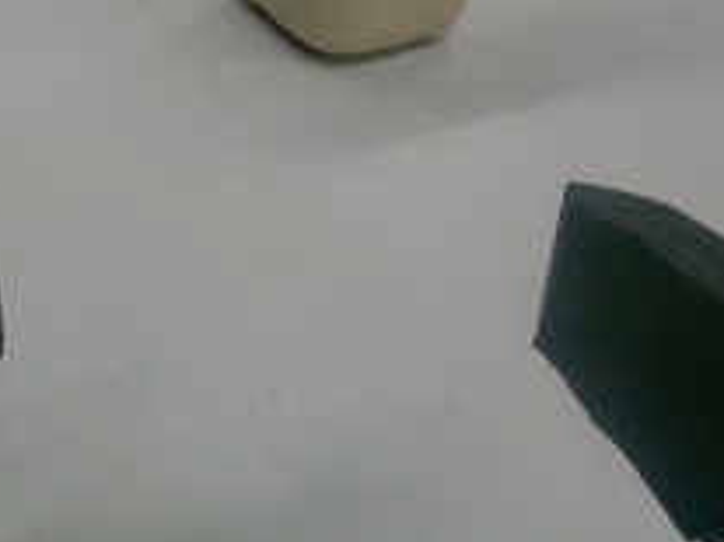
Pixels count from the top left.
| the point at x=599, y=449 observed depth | 20 cm |
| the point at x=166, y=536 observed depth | 15 cm |
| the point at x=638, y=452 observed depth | 10 cm |
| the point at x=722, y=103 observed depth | 35 cm |
